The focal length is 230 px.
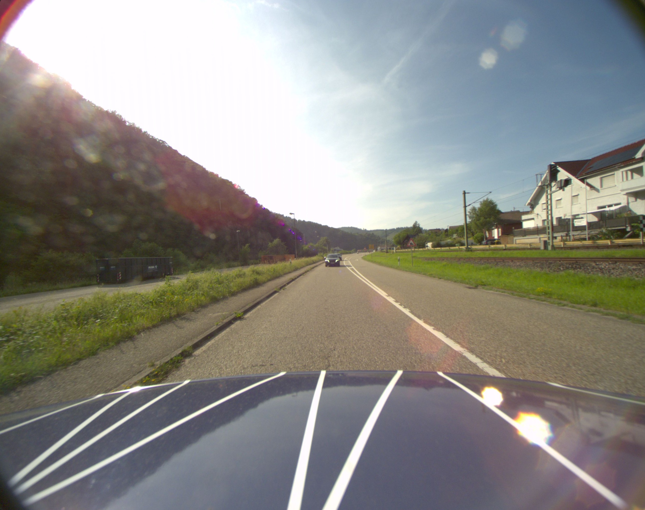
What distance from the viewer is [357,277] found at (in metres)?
16.4

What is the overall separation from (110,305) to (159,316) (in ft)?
4.14

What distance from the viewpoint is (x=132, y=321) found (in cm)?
499

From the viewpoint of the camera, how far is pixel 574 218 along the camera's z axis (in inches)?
1201

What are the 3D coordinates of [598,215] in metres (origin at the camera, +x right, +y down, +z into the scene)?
(34.63, -5.27, 28.58)

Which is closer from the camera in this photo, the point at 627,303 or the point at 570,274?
the point at 627,303

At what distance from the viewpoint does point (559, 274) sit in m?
9.87

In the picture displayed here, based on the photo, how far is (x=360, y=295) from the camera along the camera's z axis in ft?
30.4

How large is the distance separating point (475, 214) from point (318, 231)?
40.1 meters

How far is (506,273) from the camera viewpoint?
12250 millimetres

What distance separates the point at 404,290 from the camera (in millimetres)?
10181

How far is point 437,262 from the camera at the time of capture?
20719 millimetres

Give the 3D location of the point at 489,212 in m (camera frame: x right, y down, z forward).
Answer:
(38.39, -10.41, 52.49)

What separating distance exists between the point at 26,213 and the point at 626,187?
103466 millimetres

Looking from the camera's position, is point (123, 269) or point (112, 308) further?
point (123, 269)

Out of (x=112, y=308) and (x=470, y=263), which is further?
(x=470, y=263)

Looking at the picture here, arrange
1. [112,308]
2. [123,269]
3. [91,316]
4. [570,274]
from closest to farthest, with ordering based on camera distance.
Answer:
1. [91,316]
2. [112,308]
3. [570,274]
4. [123,269]

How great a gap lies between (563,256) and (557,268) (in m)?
6.75

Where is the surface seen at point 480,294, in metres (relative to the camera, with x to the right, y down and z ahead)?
(6.10, 1.44, 8.82)

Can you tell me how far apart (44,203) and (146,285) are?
75.2 metres

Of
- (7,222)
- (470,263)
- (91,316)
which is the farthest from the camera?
(7,222)

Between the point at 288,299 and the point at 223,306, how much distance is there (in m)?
2.34

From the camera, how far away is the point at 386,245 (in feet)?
256
